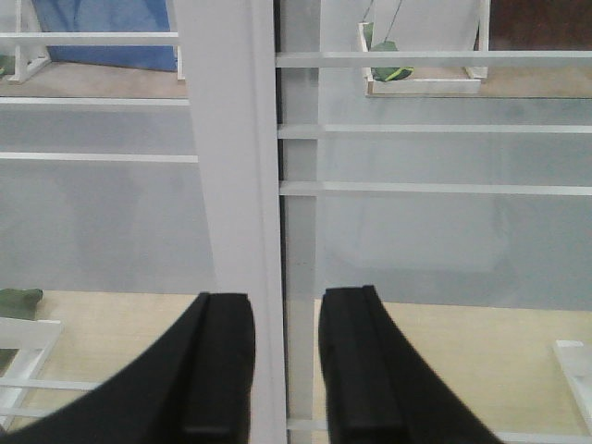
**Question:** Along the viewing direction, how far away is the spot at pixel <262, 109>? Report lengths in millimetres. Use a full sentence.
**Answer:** The spot at pixel <262, 109> sits 402 millimetres from the camera.

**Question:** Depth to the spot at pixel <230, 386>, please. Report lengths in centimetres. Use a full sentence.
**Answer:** The range from the camera to the spot at pixel <230, 386> is 8.3 centimetres.

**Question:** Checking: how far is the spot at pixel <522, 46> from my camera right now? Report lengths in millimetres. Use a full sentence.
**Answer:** The spot at pixel <522, 46> appears at a camera distance of 373 millimetres.

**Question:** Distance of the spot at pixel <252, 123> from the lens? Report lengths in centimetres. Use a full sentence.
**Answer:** Relative to the camera, the spot at pixel <252, 123> sits at a depth of 41.1 centimetres.

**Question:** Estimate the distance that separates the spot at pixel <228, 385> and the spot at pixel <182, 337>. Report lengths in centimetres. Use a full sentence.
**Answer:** The spot at pixel <228, 385> and the spot at pixel <182, 337> are 1.5 centimetres apart.

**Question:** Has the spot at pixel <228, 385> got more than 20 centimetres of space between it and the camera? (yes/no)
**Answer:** No

